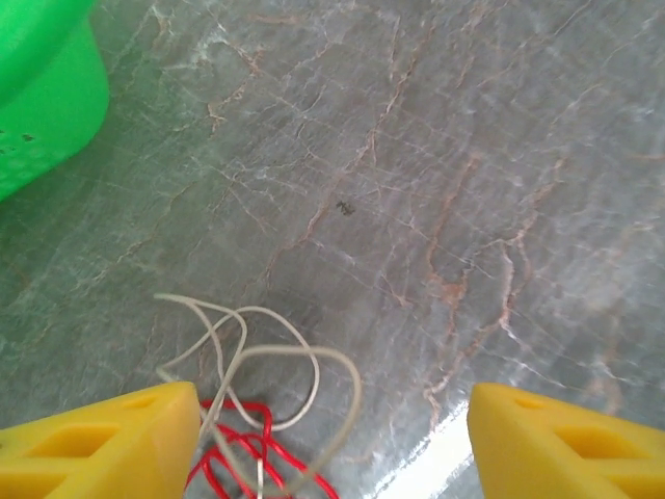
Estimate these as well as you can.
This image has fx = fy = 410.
Q: Along the gripper's pointing direction, how far is the fingertip plane from the green basket at (54, 85)? Report lengths in centimeters. No need to be exact.
A: 6cm forward.
Q: Is the gripper more to the left than the green basket at (54, 85) is? Yes or no?
A: No
Q: In the wrist camera, up or down from the end effector centerline, how far is the green basket at (54, 85)? Report lengths in centimeters. No need to be exact.
A: Looks like 6cm up.
